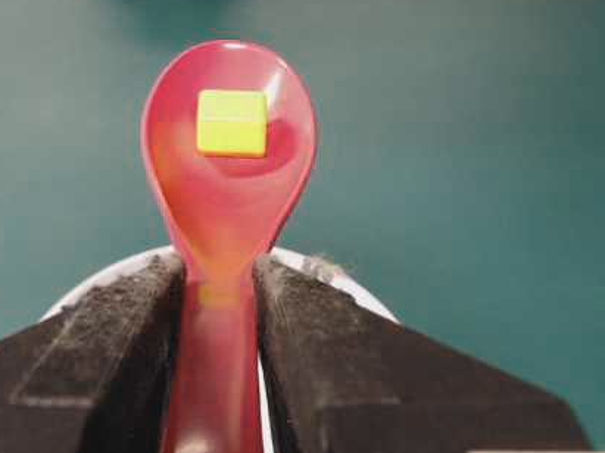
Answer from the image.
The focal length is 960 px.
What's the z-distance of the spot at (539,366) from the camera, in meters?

Roughly 0.431 m

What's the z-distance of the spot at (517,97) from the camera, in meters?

Roughly 0.549 m

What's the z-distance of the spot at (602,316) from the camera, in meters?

Roughly 0.451 m

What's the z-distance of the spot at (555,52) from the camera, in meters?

Roughly 0.578 m

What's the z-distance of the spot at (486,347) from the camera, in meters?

Roughly 0.436 m

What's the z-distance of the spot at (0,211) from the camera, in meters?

Roughly 0.471 m

